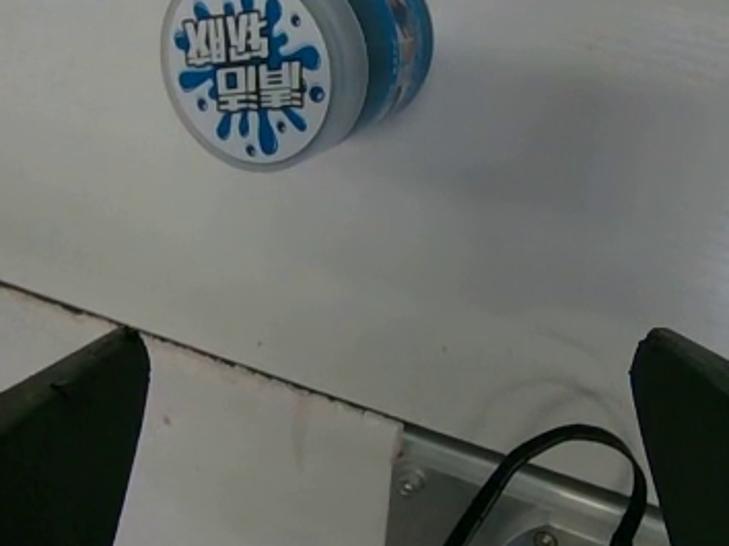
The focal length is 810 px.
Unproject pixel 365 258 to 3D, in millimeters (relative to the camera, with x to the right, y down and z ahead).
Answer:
(1, -6, 330)

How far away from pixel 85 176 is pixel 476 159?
7.68 inches

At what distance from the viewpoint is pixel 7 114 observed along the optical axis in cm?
39.2

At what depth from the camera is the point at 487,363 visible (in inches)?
12.75

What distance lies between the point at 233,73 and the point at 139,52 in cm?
11.9

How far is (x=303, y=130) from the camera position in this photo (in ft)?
0.78

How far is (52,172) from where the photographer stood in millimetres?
393

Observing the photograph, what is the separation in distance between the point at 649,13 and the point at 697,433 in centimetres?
17.1

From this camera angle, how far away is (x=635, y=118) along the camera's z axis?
260 mm

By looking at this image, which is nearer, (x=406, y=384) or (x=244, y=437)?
(x=406, y=384)

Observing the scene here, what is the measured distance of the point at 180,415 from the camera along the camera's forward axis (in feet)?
1.34

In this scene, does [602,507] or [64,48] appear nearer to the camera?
[602,507]

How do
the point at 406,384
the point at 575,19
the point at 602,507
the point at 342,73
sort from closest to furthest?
the point at 342,73
the point at 575,19
the point at 602,507
the point at 406,384

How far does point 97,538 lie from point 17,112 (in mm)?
311

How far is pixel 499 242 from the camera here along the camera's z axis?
0.30m

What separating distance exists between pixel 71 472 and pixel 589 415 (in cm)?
23.4

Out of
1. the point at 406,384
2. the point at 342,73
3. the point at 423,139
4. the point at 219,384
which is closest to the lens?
the point at 342,73

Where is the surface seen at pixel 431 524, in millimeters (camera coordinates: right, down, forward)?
(28, 105, 344)

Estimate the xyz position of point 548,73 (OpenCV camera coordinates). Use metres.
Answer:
(0.062, -0.067, 0.267)

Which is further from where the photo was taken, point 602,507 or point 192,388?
point 192,388

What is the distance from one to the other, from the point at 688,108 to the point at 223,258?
20.7 centimetres

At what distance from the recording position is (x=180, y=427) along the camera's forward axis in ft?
1.36

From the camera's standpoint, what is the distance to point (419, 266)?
320mm
